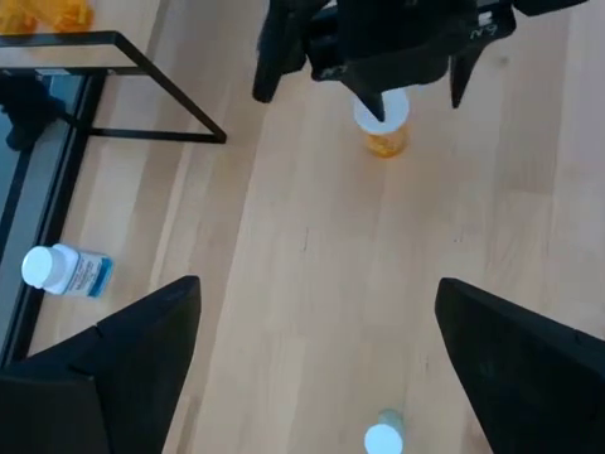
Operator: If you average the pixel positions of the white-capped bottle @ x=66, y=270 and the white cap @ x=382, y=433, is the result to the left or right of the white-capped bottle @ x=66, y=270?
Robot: right
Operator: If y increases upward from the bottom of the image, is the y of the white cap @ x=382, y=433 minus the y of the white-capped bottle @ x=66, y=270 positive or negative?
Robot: negative
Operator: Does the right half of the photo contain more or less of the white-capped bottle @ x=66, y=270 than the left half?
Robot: less
